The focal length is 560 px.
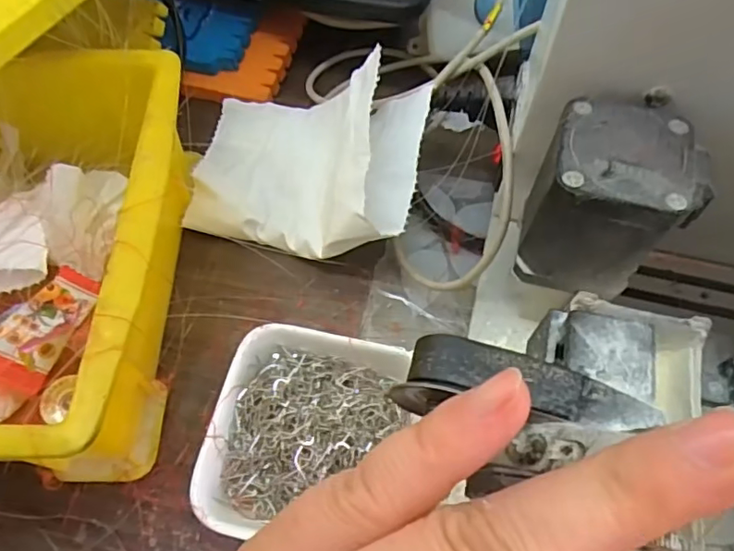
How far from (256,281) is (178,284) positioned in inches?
1.53

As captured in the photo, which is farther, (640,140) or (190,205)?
(190,205)

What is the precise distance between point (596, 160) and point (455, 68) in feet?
0.39

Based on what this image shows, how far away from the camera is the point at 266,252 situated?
286 mm

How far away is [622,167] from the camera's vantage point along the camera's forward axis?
17.4 centimetres

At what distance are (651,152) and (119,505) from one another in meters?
0.24

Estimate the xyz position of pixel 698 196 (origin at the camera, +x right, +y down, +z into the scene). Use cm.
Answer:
(10.1, -2.4, 17.1)

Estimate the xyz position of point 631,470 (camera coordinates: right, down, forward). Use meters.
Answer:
(0.042, 0.031, 0.089)

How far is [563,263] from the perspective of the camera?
20.5 cm

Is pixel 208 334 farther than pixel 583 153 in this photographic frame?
Yes

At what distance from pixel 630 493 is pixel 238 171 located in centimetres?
25.4

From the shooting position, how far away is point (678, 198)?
16.9 cm

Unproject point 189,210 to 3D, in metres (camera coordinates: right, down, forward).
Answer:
(-0.091, -0.034, 0.287)

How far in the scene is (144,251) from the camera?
0.20 metres

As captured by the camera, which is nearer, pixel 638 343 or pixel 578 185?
pixel 638 343

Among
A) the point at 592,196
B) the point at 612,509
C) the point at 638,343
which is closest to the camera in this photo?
the point at 612,509

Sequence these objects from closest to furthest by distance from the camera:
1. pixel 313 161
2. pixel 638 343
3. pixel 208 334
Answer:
1. pixel 638 343
2. pixel 208 334
3. pixel 313 161

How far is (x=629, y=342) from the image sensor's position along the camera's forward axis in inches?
5.13

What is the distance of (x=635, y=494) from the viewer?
87mm

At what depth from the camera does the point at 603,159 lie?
0.18 metres

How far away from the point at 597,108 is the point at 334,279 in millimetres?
144

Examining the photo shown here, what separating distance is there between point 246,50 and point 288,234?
0.434ft

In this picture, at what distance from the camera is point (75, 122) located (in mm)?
282
